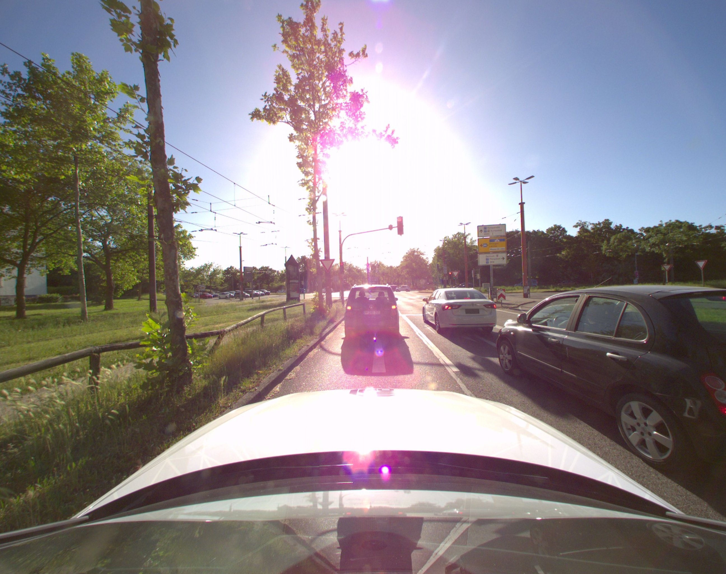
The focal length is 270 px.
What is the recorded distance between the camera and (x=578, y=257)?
60870 mm

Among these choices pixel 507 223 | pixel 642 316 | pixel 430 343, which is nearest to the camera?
pixel 642 316

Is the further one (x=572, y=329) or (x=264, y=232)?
(x=264, y=232)

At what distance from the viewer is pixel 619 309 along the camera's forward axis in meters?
2.76

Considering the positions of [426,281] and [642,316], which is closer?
[642,316]

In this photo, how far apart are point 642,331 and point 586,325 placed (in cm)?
88

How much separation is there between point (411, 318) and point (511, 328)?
8.51m

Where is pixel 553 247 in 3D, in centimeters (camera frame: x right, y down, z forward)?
(4048, -821, 5944)

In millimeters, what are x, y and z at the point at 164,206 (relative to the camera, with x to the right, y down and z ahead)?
(-2677, -1016, 3570)

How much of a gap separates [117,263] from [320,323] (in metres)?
33.8

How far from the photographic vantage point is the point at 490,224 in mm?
22351

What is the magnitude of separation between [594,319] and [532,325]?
0.93 m

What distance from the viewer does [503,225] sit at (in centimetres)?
2190

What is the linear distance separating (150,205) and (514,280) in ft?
247

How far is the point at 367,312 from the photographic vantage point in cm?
817

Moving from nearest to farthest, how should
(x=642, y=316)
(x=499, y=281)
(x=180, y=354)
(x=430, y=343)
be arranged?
1. (x=642, y=316)
2. (x=180, y=354)
3. (x=430, y=343)
4. (x=499, y=281)

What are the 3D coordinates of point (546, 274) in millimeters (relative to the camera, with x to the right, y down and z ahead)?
(41888, -2556, 63849)

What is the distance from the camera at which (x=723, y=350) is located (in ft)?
6.76

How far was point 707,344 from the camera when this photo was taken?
2110 millimetres

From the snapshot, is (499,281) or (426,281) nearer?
(499,281)

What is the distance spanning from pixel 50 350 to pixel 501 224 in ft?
81.8

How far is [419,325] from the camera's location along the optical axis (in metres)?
10.5

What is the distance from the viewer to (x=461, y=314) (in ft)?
27.1
